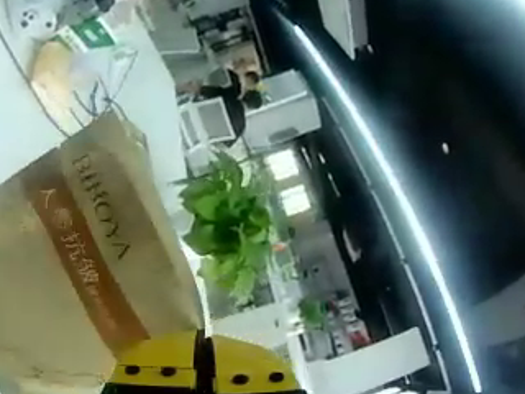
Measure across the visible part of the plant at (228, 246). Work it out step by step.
Physical size: about 39.1 cm
Edge pixels: (221, 153), (233, 300)
Size in pixels = sqrt((233 - 221)^2 + (300 - 153)^2) = 147 px
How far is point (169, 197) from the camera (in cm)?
113.8
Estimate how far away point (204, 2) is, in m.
5.773
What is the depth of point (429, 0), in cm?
225.8
